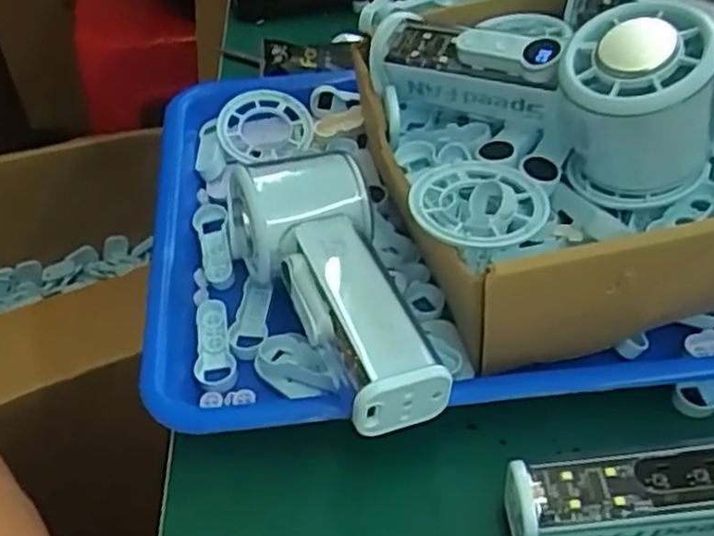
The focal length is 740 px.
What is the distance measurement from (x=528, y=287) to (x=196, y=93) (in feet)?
0.859

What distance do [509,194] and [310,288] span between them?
0.094 m

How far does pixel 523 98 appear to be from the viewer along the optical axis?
12.81 inches

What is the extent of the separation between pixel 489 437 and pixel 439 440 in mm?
23

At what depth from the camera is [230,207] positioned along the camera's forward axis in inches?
16.00

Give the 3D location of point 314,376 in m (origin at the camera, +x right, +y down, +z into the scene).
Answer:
(-0.019, 0.049, 0.330)

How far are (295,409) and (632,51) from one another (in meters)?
0.191

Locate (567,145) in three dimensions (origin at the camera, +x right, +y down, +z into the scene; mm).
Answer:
(95, -55, 340)

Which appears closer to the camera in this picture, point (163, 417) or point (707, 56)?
point (707, 56)

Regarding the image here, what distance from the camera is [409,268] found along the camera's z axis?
1.248 feet

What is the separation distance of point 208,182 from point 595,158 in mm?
218

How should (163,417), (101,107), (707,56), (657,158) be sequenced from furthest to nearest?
(101,107) → (657,158) → (163,417) → (707,56)

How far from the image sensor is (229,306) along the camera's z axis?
37.4 cm

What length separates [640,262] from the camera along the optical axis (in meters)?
0.291

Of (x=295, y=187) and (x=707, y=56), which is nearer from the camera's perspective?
(x=707, y=56)

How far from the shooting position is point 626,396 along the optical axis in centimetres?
34.4

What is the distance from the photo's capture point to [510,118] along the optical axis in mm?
343

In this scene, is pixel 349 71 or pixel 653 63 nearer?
pixel 653 63

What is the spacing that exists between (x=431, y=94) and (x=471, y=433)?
16.4cm

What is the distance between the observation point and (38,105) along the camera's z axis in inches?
54.15

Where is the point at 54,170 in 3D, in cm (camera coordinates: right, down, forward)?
(-34.3, -11.0, 83.2)

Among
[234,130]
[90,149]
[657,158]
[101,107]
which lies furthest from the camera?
[101,107]

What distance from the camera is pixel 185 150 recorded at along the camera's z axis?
45.1 cm
